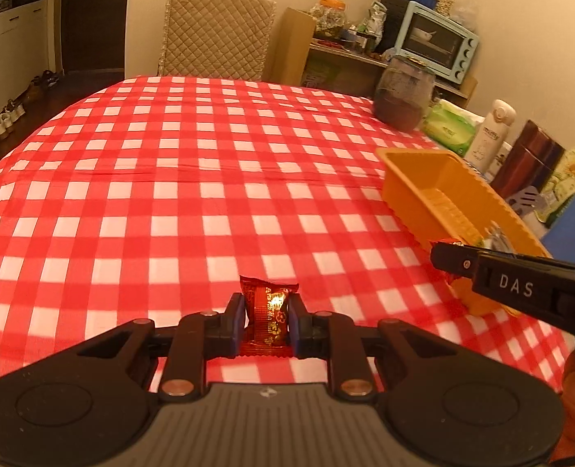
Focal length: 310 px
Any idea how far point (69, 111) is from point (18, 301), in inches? Around 14.9 in.
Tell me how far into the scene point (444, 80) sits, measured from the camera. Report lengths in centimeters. About 123.0 cm.
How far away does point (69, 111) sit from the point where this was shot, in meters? Point (69, 111) sits about 0.403 m away.
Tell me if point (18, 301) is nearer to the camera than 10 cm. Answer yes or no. No
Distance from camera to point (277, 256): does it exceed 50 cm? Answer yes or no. No
